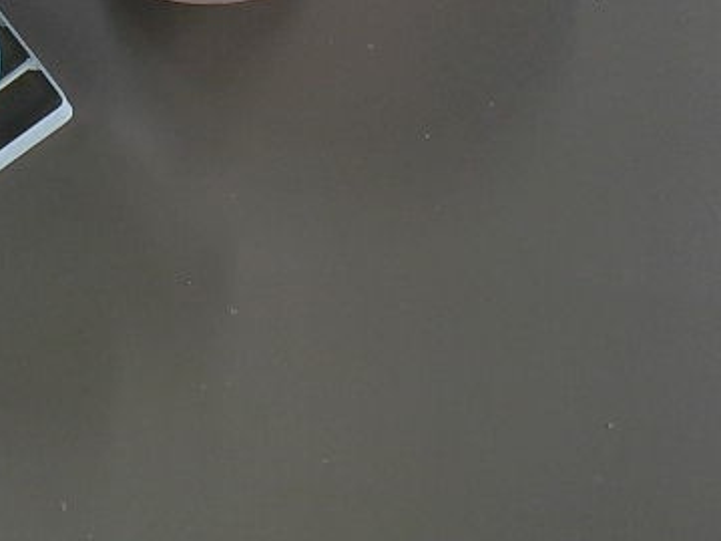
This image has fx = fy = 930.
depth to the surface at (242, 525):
0.380 m
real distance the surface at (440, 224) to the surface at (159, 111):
0.133 m
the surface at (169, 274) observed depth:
0.397 m
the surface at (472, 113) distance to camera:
0.422 m
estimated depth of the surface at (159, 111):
0.411 m
